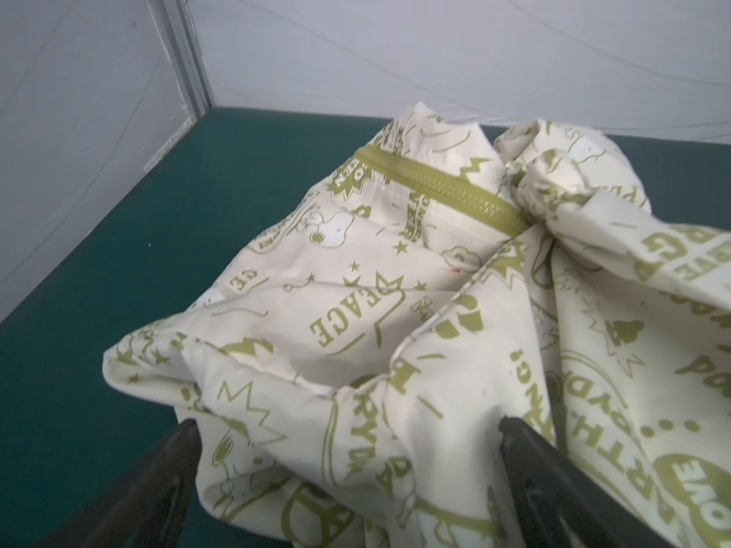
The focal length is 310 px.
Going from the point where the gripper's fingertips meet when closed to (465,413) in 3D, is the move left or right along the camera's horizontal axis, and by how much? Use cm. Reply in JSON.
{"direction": "right", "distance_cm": 3.5}

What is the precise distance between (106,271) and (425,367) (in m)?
0.28

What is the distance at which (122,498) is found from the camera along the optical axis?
0.06 meters

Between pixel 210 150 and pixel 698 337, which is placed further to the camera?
pixel 210 150

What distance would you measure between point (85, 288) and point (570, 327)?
327 mm

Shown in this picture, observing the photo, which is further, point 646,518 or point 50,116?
point 50,116

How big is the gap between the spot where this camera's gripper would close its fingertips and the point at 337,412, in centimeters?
1.0

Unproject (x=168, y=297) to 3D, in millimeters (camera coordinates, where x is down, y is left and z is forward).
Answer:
(17, 154, 233)

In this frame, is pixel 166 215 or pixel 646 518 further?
pixel 166 215

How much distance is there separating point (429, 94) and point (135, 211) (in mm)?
362

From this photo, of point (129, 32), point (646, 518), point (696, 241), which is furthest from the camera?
point (129, 32)

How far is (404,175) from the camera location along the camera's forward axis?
0.718 feet

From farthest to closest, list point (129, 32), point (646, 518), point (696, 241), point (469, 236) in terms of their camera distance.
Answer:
point (129, 32) > point (469, 236) > point (696, 241) > point (646, 518)

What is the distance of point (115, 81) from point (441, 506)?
44.7 cm

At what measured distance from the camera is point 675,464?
0.11 meters

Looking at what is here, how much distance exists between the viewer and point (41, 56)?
9.57 inches

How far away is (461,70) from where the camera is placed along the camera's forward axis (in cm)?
36.9

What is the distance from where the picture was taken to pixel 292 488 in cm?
13.7

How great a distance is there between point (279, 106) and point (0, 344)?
0.38 m

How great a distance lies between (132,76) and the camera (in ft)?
1.09

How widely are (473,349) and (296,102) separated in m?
0.43

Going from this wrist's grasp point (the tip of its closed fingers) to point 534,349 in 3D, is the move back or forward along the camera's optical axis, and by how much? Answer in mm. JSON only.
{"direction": "forward", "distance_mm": 22}

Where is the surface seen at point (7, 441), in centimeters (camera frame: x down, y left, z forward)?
(9.1, 20.8, 17.0)

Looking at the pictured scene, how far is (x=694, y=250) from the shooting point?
11.0cm

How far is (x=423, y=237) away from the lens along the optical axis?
8.06 inches

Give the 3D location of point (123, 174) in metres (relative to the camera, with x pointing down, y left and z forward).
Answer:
(-0.108, 0.280, 0.339)

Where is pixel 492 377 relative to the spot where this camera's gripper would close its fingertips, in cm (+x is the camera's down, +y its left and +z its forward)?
(-1.7, -4.6, 0.8)
